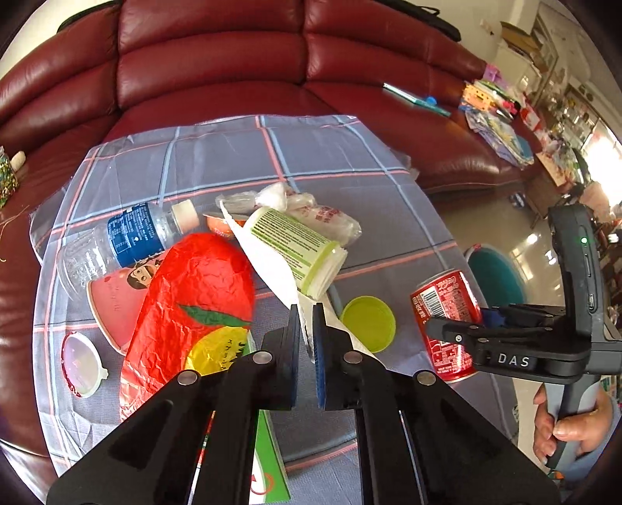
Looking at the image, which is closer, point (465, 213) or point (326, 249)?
point (326, 249)

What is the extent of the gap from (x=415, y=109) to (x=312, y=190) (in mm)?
764

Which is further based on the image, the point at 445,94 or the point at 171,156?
the point at 445,94

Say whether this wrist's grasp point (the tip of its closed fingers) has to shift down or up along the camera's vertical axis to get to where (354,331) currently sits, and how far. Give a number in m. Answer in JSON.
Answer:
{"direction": "down", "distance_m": 0.039}

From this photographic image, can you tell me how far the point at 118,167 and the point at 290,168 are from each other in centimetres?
28.8

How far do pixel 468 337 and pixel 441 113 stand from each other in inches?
41.91

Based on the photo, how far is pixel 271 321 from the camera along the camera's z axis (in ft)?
0.679

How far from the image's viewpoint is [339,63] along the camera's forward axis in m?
0.728

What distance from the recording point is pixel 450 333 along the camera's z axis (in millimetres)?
147

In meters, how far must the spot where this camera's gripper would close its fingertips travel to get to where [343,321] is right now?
0.093

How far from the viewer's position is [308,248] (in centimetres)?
19.2

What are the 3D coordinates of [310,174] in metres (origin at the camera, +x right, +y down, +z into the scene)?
(0.010, -0.109, 0.321)

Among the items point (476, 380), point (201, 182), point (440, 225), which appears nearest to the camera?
point (476, 380)

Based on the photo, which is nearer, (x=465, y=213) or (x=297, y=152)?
(x=297, y=152)

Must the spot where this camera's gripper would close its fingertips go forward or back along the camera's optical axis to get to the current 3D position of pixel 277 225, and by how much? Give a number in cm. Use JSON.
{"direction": "forward", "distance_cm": 7.3}

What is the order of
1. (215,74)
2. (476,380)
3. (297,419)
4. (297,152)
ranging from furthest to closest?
1. (215,74)
2. (297,152)
3. (476,380)
4. (297,419)

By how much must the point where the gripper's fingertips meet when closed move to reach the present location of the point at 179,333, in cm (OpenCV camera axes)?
(-8.0, 1.8, 0.3)

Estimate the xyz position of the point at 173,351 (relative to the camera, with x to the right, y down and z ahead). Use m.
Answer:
(-0.083, 0.063, 0.126)

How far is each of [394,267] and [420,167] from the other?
1.397 ft

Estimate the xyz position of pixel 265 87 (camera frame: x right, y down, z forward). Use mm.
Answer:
(-123, -537, 638)

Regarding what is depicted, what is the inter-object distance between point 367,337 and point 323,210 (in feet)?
0.439

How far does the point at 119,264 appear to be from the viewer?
0.164 meters

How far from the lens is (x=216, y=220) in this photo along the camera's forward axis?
204mm

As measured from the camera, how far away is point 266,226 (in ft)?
0.662

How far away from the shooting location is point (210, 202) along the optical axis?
0.269 meters

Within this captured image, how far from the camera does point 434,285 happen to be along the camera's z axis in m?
0.177

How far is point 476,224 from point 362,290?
4.133 ft
